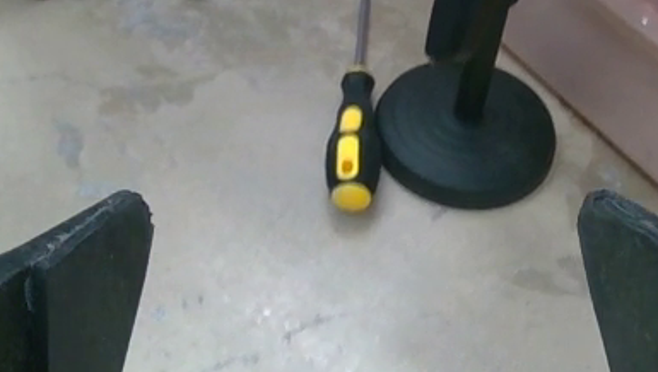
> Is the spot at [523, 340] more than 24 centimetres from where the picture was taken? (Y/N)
Y.
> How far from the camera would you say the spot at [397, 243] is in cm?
40.1 centimetres.
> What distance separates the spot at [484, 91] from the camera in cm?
40.8 centimetres.
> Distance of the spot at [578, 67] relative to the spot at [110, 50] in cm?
29.6 centimetres.
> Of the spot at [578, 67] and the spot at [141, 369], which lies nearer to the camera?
The spot at [141, 369].
